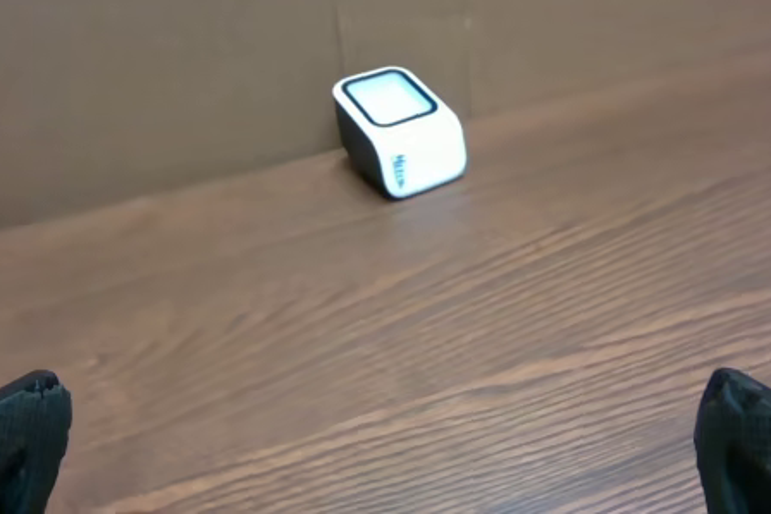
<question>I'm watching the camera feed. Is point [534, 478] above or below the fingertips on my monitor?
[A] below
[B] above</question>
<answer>A</answer>
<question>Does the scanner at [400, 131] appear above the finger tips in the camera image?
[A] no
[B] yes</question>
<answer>B</answer>
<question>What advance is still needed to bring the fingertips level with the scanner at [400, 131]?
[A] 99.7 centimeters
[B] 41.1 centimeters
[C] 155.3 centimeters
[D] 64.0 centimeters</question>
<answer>B</answer>
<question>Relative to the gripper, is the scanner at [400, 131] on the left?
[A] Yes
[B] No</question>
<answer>B</answer>
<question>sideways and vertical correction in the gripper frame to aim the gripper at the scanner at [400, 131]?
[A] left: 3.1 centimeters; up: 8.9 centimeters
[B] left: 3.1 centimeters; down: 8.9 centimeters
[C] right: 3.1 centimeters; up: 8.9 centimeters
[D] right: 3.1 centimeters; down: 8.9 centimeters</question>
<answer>D</answer>
